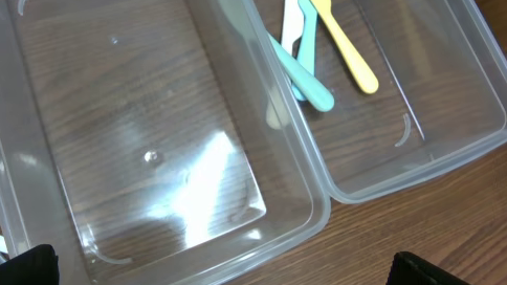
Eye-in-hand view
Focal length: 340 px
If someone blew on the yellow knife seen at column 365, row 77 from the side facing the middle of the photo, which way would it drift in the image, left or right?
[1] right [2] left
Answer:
[1] right
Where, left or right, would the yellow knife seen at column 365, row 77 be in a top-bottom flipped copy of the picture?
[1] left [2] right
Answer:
[2] right
